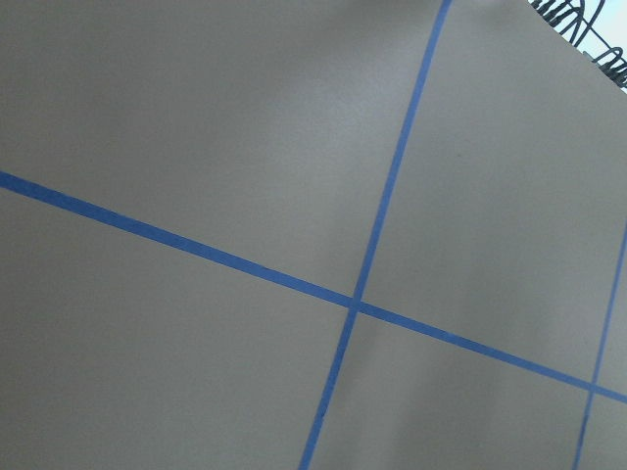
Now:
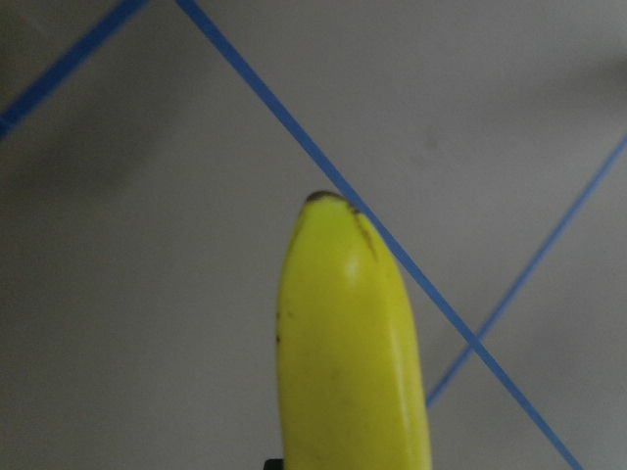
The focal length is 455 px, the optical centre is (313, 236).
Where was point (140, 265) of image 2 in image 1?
out of view
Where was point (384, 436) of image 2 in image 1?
out of view
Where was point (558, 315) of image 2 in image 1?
[478, 252]
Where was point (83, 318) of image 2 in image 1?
out of view
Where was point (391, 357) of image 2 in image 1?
out of view
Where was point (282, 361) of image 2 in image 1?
out of view
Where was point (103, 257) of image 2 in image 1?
out of view
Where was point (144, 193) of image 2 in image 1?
out of view
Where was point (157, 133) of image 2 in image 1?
out of view
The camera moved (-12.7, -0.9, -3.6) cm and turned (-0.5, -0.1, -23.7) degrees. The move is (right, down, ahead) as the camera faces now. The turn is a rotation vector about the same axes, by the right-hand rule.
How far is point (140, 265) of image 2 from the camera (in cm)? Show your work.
Same point in image 1: out of view, so can't triangulate
Depth ≈ 32.5 cm
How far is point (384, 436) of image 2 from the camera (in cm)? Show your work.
Same point in image 1: out of view, so can't triangulate
Depth ≈ 14.3 cm
